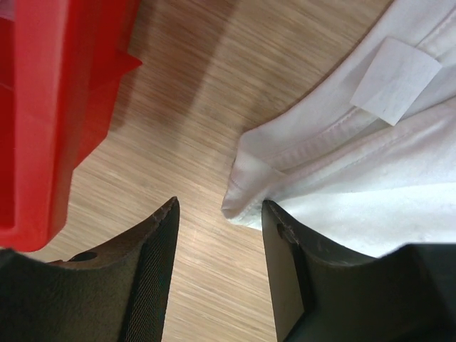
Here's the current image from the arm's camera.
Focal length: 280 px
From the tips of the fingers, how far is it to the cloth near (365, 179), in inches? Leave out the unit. 3.0
